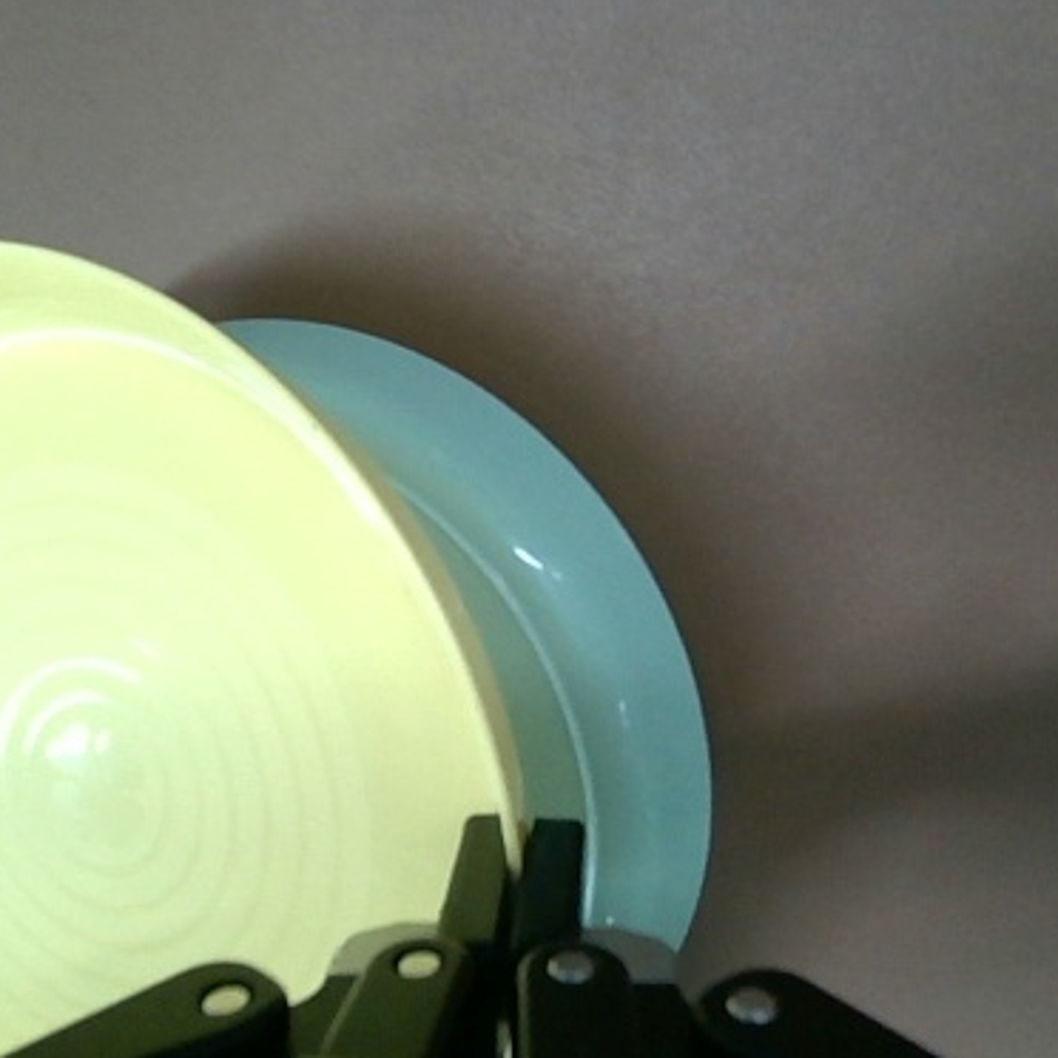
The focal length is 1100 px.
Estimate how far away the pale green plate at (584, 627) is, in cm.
21.0
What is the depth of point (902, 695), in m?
0.196
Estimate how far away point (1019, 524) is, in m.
0.184
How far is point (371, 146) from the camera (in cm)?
20.9
